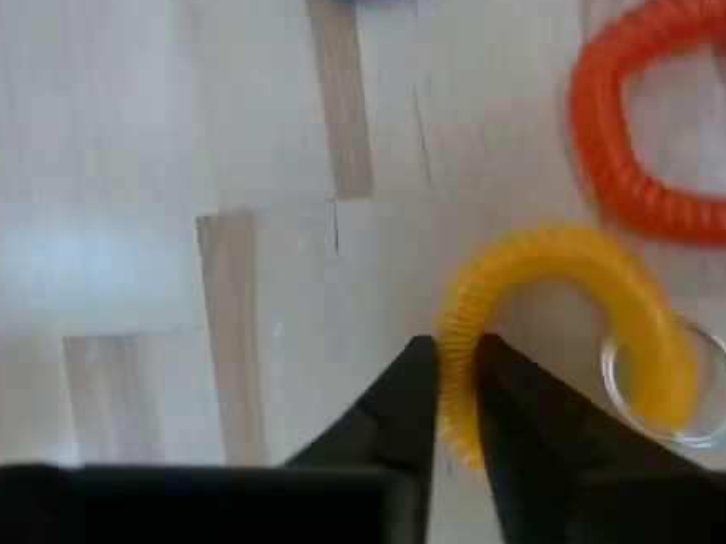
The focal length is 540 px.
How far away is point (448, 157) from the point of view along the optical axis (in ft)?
0.315

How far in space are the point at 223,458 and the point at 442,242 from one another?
6.7 centimetres

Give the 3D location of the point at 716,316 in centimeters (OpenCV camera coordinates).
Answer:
(5.7, 0.7, 8.2)

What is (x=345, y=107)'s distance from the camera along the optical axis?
0.331 ft

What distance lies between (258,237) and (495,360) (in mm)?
52

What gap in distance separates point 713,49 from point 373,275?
0.068 metres

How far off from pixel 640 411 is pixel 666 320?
0.016 meters

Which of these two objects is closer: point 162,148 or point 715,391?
point 715,391

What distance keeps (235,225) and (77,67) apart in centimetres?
4.9

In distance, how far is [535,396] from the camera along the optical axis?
75 millimetres

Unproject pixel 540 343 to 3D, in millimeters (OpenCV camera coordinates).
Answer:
(31, 12, 92)

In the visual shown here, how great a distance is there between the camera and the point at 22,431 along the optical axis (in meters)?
0.138

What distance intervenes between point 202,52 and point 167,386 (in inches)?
2.79

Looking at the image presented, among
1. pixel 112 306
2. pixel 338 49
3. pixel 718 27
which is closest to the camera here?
pixel 718 27

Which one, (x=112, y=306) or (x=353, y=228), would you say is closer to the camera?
(x=353, y=228)

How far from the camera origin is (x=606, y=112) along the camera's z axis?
8.4cm

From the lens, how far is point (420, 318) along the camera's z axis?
4.00 inches

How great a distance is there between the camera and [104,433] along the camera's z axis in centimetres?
13.0

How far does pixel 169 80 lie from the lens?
0.368 ft

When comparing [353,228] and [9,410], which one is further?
[9,410]

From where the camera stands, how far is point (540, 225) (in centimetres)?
9.2

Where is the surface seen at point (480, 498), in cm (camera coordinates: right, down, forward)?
(2.2, 4.2, 9.9)

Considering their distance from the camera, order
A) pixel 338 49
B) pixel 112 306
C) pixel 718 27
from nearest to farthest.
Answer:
pixel 718 27, pixel 338 49, pixel 112 306
